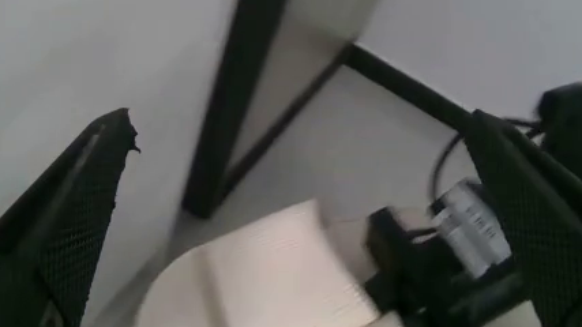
further back: the spot at pixel (341, 180) or the spot at pixel (391, 97) - The spot at pixel (391, 97).
front-most of the spot at pixel (355, 105), the spot at pixel (252, 183) - The spot at pixel (252, 183).
range the spot at pixel (355, 105) to the spot at pixel (395, 177) - 0.28 m.
